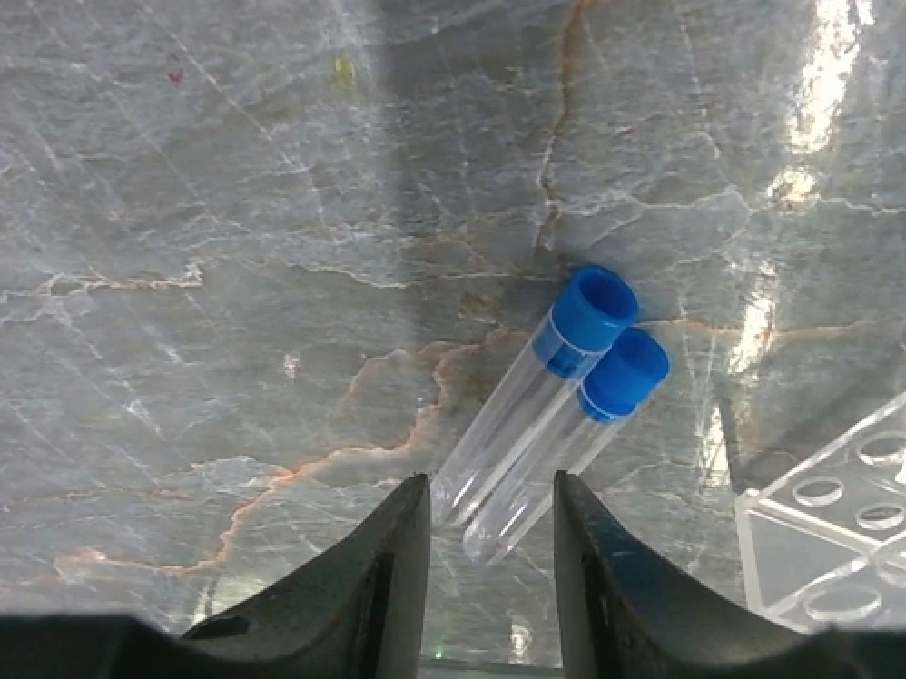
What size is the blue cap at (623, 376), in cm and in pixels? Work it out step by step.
Actual size ≈ 1.9 cm
Endpoints: (590, 415), (656, 340)
Apparent size = √((656 - 590)² + (415 - 340)²) = 100 px
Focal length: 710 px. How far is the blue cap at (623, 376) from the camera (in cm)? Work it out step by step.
Distance = focal length · actual size / apparent size = 710 · 1.9 / 100 = 13.5 cm
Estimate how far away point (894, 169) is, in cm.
10.7
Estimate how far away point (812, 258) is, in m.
0.120
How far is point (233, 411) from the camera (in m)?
0.167
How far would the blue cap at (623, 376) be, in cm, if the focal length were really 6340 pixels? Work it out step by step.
Distance = focal length · actual size / apparent size = 6340 · 1.9 / 100 = 120.5 cm
